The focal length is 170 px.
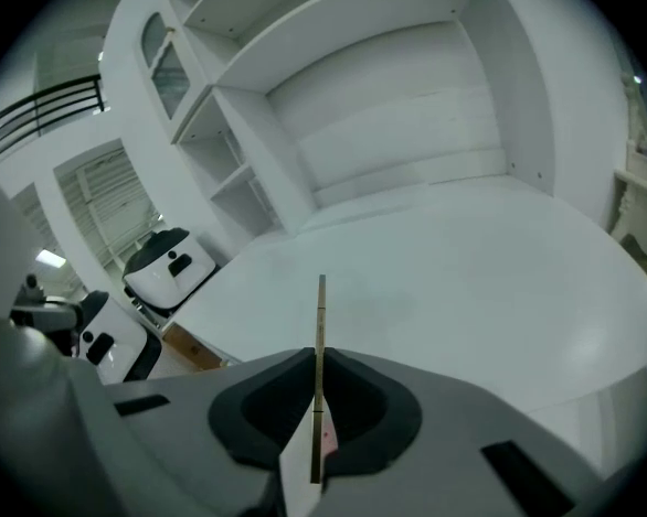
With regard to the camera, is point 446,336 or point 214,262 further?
point 214,262

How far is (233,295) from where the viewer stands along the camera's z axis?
346 mm

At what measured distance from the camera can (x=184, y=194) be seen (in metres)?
0.940

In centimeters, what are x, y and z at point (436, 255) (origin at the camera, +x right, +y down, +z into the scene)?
(16.0, -0.6, 21.1)

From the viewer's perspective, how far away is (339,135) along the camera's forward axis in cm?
49.4

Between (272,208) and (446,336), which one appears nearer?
(446,336)

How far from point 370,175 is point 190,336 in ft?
3.348

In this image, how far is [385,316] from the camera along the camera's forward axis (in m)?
0.167

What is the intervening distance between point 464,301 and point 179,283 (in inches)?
47.80

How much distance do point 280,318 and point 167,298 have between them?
0.990 m

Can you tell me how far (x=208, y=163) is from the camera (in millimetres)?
521

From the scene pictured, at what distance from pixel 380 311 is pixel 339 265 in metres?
0.124

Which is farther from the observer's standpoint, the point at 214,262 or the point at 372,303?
the point at 214,262

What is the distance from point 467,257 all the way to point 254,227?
0.734m

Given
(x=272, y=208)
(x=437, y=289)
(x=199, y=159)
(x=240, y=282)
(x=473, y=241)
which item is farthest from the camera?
(x=272, y=208)

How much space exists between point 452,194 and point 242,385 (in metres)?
0.509

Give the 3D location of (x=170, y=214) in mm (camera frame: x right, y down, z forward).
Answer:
(-1390, -419, 1170)

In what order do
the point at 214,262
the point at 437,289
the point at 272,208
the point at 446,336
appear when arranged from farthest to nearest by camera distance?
1. the point at 214,262
2. the point at 272,208
3. the point at 437,289
4. the point at 446,336

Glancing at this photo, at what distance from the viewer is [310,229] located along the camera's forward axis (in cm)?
49.9

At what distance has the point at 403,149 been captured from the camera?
452 millimetres

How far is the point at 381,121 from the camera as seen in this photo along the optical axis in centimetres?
42.5

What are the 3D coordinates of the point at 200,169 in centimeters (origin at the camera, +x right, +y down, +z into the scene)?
(-45.5, -33.9, 49.4)

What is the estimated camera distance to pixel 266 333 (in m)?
0.210
